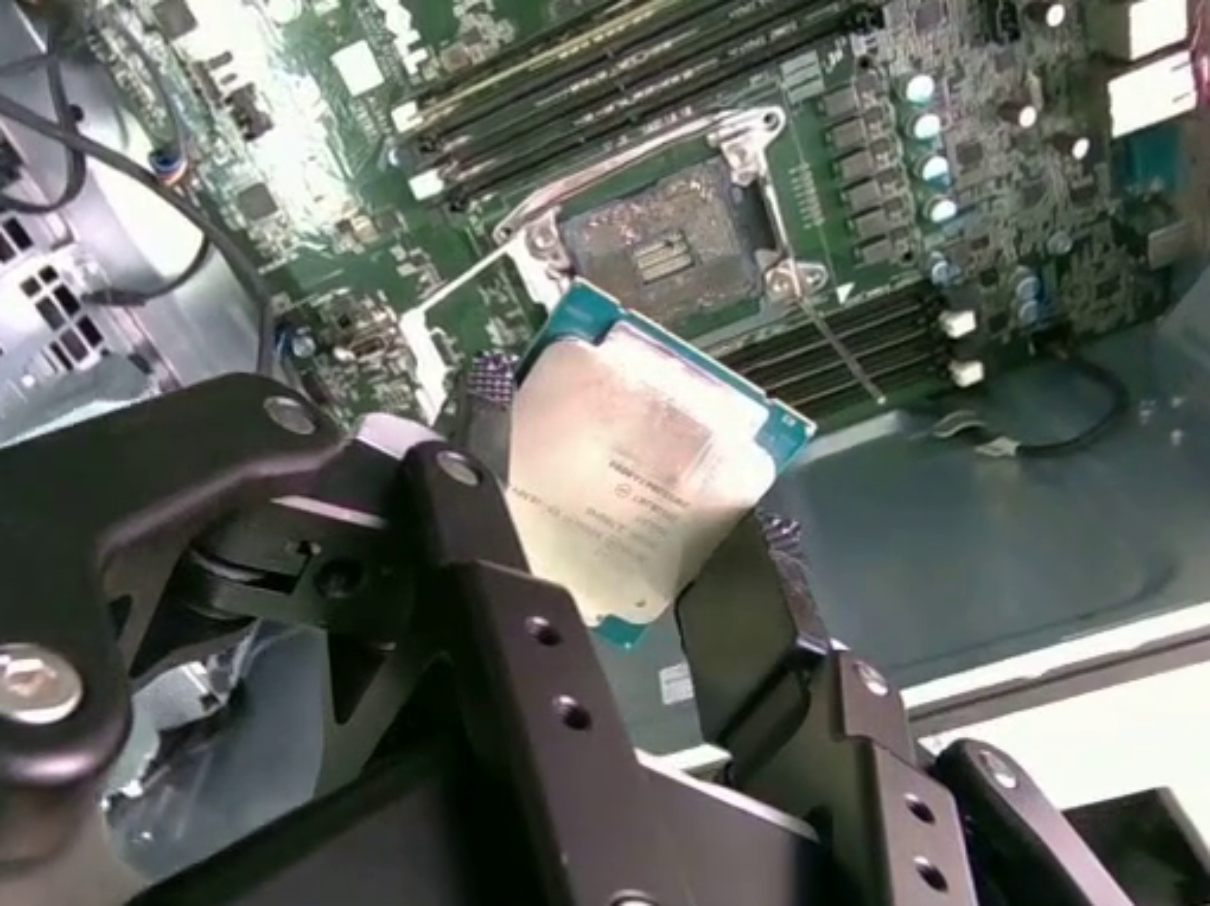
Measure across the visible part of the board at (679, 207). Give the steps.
True size ≈ 32.1 cm
Endpoints: (212, 207), (1175, 207)
Apparent size = 1175 - 212 = 963 px
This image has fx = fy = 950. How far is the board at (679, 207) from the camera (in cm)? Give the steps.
Distance = focal length · true size / apparent size = 950 · 32.1 / 963 = 31.7 cm
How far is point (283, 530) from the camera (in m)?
0.100
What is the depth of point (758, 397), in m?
0.143
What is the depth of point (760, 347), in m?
0.344
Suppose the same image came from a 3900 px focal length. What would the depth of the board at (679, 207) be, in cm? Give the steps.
Distance = focal length · true size / apparent size = 3900 · 32.1 / 963 = 130.0 cm
